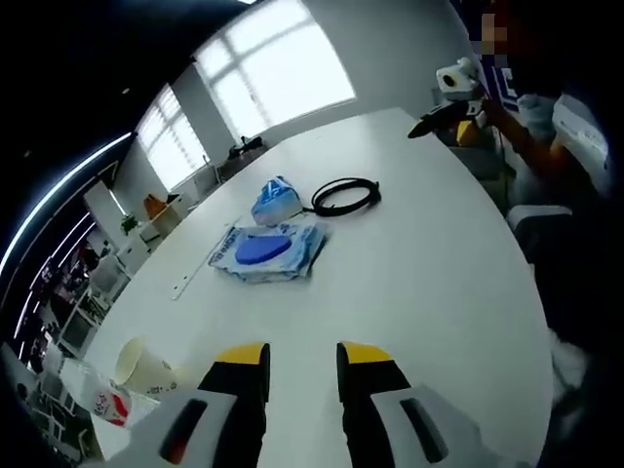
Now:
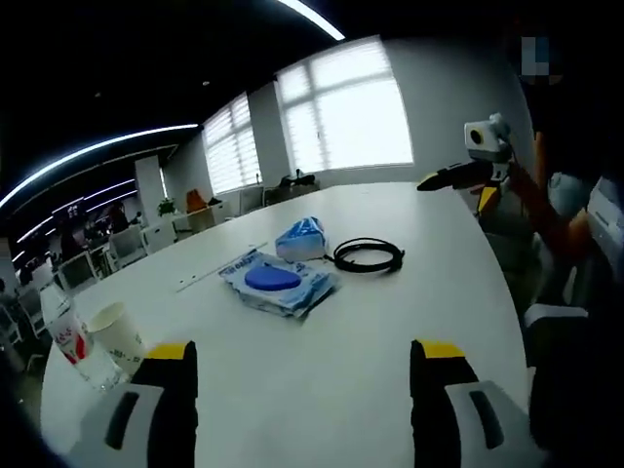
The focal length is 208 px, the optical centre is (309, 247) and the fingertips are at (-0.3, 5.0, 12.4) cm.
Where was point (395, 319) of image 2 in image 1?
[395, 248]
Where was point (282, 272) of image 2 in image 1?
[269, 239]
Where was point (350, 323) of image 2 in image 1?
[355, 264]
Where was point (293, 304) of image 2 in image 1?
[296, 265]
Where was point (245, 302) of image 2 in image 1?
[246, 281]
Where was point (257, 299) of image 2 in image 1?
[258, 274]
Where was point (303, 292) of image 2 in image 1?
[298, 250]
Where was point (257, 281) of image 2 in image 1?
[250, 256]
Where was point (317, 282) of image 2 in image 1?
[308, 236]
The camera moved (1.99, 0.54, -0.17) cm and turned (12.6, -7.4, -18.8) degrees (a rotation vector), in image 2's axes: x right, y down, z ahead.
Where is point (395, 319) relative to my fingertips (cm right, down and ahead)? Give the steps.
Same point in image 1: (395, 248)
Lens distortion: too large to triangulate
Estimated depth ≈ 22.2 cm
Right of the camera ≈ 10.3 cm
Down from the camera ≈ 8.6 cm
Offset = (right, down, depth) - fingertips = (10.3, 8.6, 22.2) - (-0.3, 5.0, 12.4) = (10.6, 3.6, 9.8) cm
If I closed now, would that point be between the fingertips? no
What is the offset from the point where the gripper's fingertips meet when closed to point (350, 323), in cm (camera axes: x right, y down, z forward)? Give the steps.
Same point in image 1: (355, 264)
Lens distortion: too large to triangulate
Estimated depth ≈ 23.5 cm
Right of the camera ≈ 5.0 cm
Down from the camera ≈ 9.2 cm
Offset = (right, down, depth) - fingertips = (5.0, 9.2, 23.5) - (-0.3, 5.0, 12.4) = (5.3, 4.2, 11.1) cm
If I closed now, would that point be between the fingertips? no
